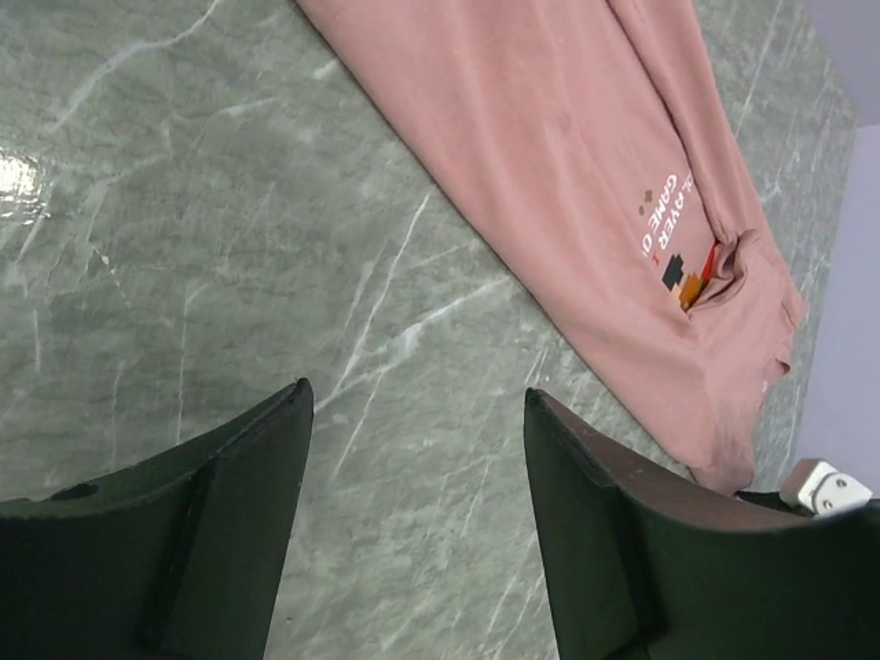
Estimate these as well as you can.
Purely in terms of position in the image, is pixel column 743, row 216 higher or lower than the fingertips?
higher
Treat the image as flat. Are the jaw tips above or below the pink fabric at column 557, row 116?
below
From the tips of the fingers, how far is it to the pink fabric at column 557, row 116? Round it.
25 cm
